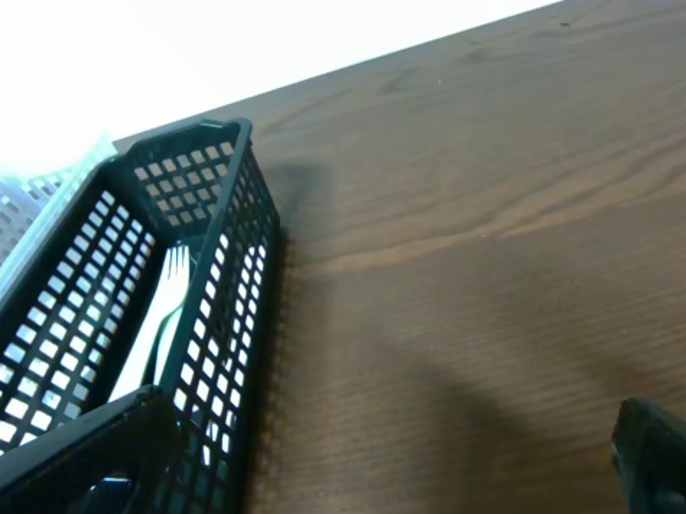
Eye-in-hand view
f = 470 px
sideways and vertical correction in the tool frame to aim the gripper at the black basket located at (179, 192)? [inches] 6.6 left; 1.3 down
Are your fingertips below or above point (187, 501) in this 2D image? above
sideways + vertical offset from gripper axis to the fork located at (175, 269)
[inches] 6.3 left; 3.1 down
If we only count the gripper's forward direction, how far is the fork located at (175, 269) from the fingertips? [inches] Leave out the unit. 9.2
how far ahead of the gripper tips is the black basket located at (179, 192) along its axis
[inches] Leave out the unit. 11.0
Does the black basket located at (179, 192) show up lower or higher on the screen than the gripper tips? higher
